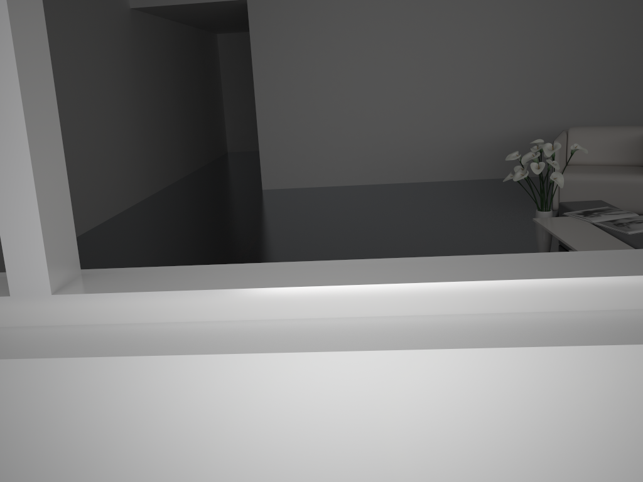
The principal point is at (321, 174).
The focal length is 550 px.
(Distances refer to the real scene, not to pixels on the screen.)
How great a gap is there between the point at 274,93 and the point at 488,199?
276 cm

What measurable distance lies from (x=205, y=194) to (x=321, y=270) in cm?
588

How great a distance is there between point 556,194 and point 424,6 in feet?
9.04

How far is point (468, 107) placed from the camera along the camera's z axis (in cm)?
646

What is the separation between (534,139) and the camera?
6.47m

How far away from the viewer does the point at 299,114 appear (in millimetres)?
6620

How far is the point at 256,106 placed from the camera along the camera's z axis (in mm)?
6638

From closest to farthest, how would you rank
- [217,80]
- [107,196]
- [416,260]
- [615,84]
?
[416,260] → [107,196] → [615,84] → [217,80]

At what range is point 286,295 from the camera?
3.23ft

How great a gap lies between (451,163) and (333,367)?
5498 millimetres

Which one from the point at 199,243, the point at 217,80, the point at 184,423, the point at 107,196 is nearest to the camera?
the point at 184,423

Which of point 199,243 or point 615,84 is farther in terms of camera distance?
point 615,84

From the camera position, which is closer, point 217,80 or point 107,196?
point 107,196

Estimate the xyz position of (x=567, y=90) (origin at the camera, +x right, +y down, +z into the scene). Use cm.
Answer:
(283, -97, 635)

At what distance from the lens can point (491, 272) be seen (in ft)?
3.24

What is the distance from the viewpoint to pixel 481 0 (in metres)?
6.25

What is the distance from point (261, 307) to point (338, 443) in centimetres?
60

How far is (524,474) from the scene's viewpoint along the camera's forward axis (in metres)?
1.36

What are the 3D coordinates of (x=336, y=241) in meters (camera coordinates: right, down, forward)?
(0.12, 0.54, 4.44)

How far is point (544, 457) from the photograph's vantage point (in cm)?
134

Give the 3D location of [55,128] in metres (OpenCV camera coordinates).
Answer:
(-0.51, -0.09, 1.06)

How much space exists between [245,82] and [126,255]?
661 centimetres
